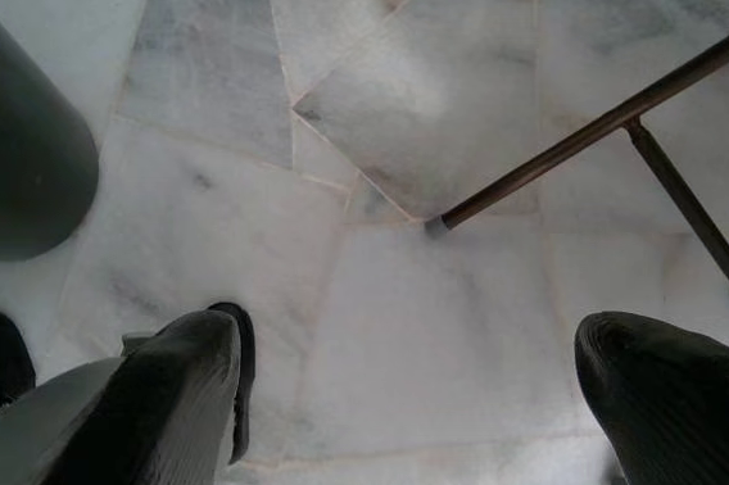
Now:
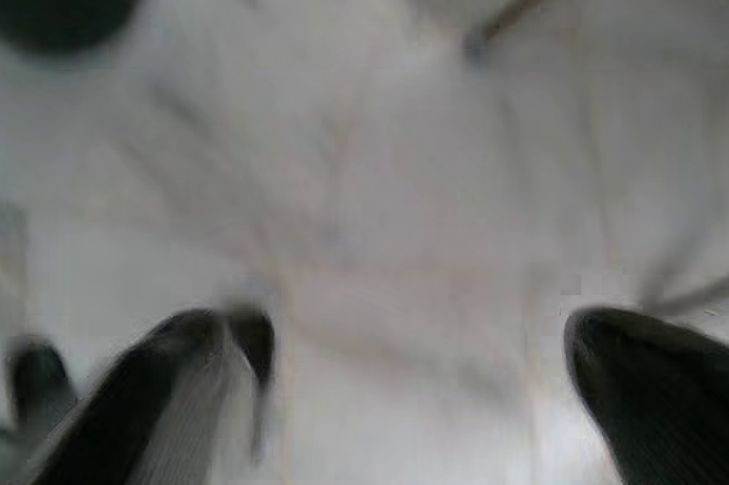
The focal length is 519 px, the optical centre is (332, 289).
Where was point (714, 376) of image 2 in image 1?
on the gripper
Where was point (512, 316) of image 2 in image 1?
[484, 472]
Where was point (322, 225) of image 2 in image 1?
[296, 402]
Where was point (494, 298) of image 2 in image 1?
[466, 456]
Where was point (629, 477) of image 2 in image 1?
on the gripper
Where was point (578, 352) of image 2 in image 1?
on the gripper
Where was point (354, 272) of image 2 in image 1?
[330, 444]
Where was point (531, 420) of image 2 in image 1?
out of view
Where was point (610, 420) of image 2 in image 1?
on the gripper
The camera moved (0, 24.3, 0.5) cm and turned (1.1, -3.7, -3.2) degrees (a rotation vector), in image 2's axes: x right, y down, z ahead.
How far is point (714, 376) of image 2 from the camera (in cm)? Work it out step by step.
Same point in image 1: it moves with the camera, so can't triangulate
Estimated depth ≈ 6.6 cm
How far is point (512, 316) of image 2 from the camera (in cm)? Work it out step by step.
Same point in image 1: (484, 472)
Lens distortion: small
Corrected for the turn = (484, 472) rotated by (-1.1, 3.7, 3.2) degrees = (511, 497)
Parallax in y = 497 - 316 = 181 px
Pixels from centre = 497 - 289 = 208 px
Depth = (focal length × move down - pixels from centre × move ahead) / parallax = (519 × 24.3 - 208 × 0.5) / 181 = (12611.7 - 104) / 181 = 12507.7 / 181 = 69.1 cm
